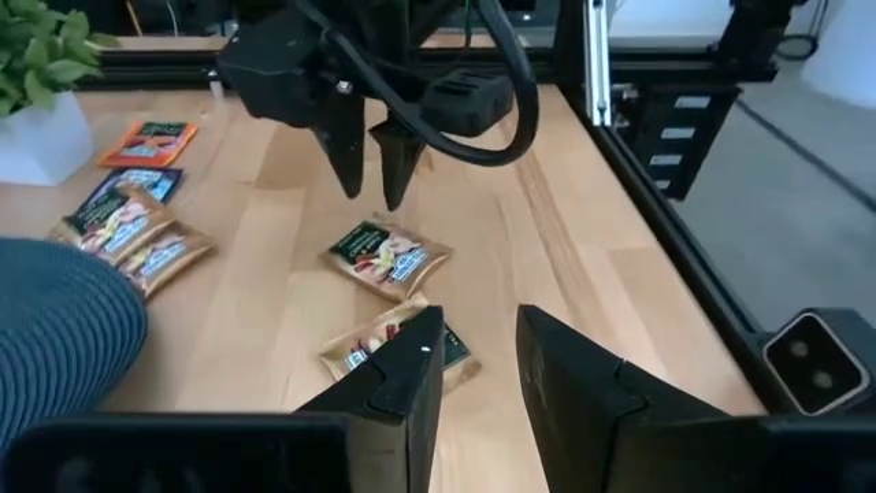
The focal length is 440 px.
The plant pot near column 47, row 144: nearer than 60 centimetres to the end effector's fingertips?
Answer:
Yes
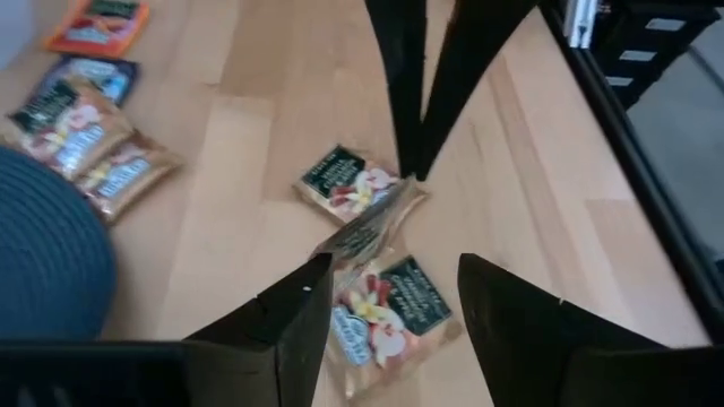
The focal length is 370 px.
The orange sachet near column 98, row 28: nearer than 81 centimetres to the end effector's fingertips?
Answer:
Yes
